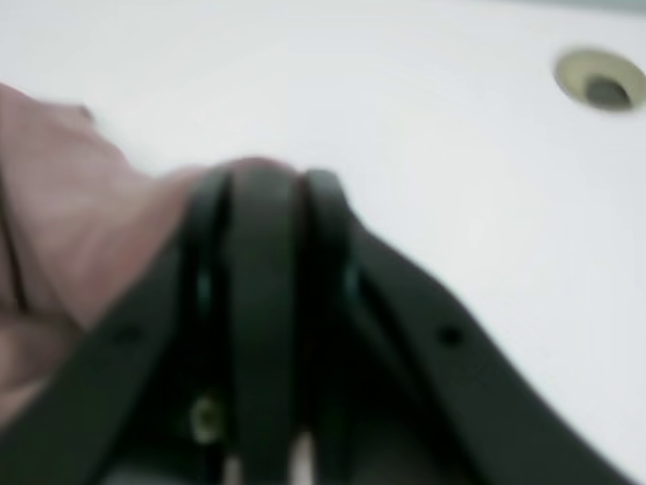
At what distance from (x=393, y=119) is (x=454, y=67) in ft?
0.234

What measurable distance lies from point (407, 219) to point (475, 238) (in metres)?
0.040

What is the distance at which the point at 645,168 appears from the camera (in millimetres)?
493

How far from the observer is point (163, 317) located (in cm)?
8.6

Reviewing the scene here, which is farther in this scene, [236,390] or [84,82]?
[84,82]

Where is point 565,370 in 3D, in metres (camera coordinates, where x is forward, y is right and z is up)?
(0.397, 0.123, -0.066)

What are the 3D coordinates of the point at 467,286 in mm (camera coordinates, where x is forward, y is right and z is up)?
(420, 77, -24)

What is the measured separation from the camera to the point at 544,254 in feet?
1.447

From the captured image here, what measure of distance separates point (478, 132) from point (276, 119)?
12.8cm

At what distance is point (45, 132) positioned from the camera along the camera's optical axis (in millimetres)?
407

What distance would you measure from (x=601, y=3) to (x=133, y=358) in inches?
26.36

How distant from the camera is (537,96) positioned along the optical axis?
520mm

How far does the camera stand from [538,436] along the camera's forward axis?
0.069 meters

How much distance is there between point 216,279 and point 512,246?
364 mm

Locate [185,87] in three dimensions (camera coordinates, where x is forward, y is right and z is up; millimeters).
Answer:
(480, -86, 96)

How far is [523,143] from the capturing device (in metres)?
0.492

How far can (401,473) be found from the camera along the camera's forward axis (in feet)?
0.271

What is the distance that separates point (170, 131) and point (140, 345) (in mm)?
388

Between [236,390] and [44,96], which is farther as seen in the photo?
[44,96]

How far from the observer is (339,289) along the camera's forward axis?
0.095 metres

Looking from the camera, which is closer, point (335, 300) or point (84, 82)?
point (335, 300)
